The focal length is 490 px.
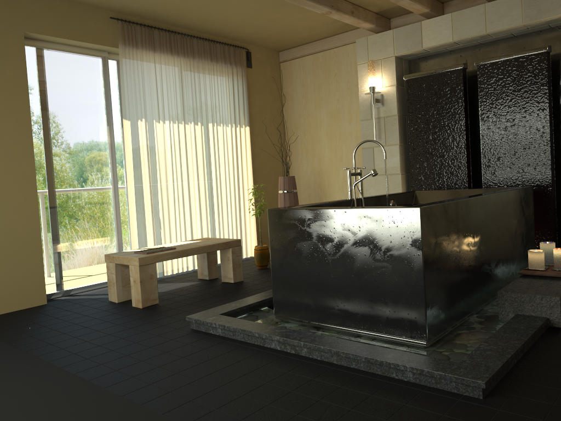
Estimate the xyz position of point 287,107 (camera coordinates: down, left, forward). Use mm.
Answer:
(-1283, -99, 6499)

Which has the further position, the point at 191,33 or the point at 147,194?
the point at 191,33

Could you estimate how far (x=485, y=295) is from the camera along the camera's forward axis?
3.16m

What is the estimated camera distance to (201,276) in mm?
4831

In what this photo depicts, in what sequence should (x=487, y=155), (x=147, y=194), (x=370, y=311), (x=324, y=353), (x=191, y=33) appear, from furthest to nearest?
(x=191, y=33)
(x=147, y=194)
(x=487, y=155)
(x=370, y=311)
(x=324, y=353)

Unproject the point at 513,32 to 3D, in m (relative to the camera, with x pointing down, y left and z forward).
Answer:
(-1.57, -2.13, 4.45)

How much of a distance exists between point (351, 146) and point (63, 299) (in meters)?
3.56

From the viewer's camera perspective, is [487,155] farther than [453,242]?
Yes

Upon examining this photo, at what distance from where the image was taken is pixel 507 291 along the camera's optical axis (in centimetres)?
283

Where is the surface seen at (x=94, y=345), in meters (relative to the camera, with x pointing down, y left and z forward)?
(0.87, 1.13, 2.96)

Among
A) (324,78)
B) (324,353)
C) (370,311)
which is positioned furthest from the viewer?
(324,78)

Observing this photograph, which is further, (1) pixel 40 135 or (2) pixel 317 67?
(2) pixel 317 67

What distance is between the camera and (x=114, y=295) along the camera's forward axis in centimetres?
406

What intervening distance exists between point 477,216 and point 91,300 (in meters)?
3.18

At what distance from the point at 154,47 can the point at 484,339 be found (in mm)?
4119

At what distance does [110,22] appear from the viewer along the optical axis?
4.68 m

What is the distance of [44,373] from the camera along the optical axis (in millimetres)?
2556

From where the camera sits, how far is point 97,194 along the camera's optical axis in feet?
15.5

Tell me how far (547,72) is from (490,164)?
907 mm

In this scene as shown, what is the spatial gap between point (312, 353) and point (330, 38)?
446 cm

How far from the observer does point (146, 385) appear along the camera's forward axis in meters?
2.30

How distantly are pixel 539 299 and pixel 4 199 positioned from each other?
392cm

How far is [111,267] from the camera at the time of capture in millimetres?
4056
